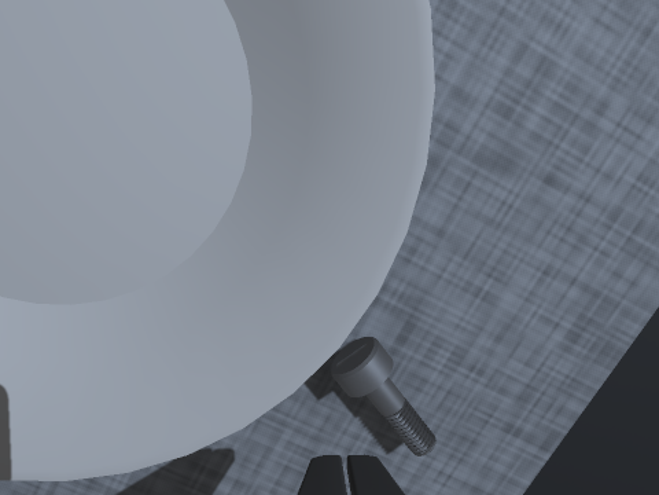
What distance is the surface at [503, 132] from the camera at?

~0.137 m.

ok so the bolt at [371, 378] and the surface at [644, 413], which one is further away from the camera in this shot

The surface at [644, 413].

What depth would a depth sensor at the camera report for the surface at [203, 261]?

~0.131 m.

